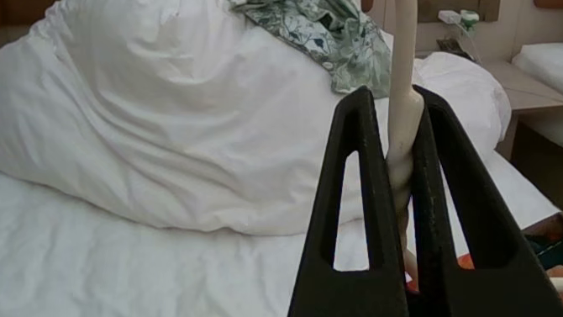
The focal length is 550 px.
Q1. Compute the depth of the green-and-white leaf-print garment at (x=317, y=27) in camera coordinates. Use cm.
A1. ~94.7 cm

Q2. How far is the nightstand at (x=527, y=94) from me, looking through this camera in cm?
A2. ~169.6 cm

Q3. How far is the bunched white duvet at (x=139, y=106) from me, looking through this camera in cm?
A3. ~94.8 cm

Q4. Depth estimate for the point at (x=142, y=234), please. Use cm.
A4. ~94.3 cm

